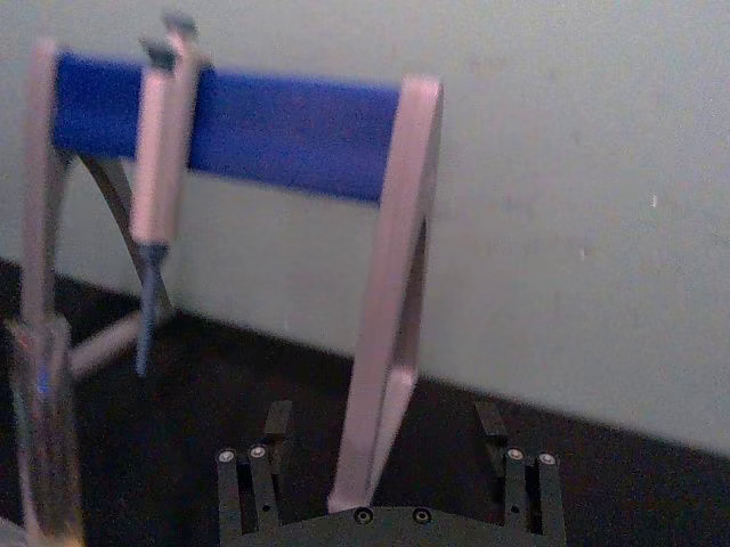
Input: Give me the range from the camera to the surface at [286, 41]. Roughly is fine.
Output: 37 centimeters
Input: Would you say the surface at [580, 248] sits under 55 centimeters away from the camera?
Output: yes
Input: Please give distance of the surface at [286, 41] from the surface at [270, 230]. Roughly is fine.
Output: 17 centimeters
